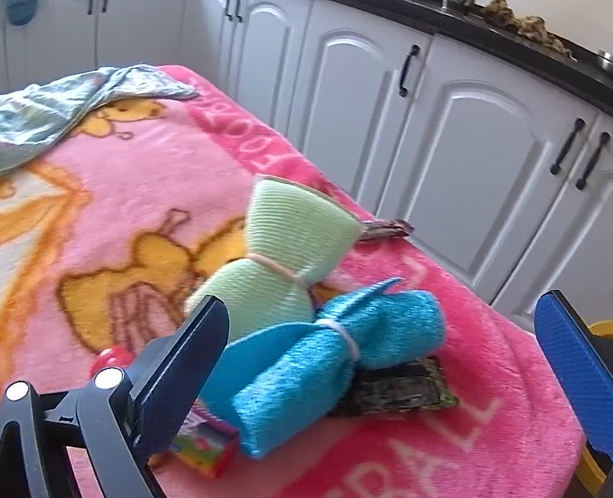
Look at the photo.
> Please tell me the depth of point (440, 303) as seen from the camera. In cm, please. Roughly is fine.
Maybe 30 centimeters.
> What distance separates point (252, 458) from the camera (cm)? Roughly is fine.
19 centimeters.
> Based on this photo, what's the distance between point (252, 458) and point (440, 303) (cm)? Roughly is fine.
My estimate is 20 centimeters.
> Depth-wise, point (315, 68) or point (298, 424): which comes first?
Point (298, 424), I think.
> Point (265, 193) or point (177, 404): which one is nearer the camera?
Point (177, 404) is the nearer one.
> How far would I have to move to get from point (265, 193) to point (315, 68) in a straight line (cm)? Roughly is fine.
85 centimeters or so.
> Determine whether point (172, 462) is positioned at a distance of less than 10 centimeters from the camera.
no
